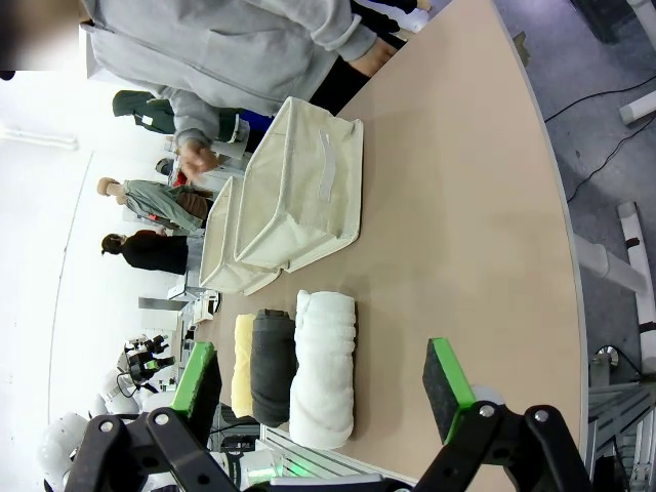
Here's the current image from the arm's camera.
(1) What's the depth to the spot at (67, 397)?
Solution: 3.6 m
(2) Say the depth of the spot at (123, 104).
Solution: 2.1 m
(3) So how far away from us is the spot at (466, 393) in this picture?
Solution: 0.1 m
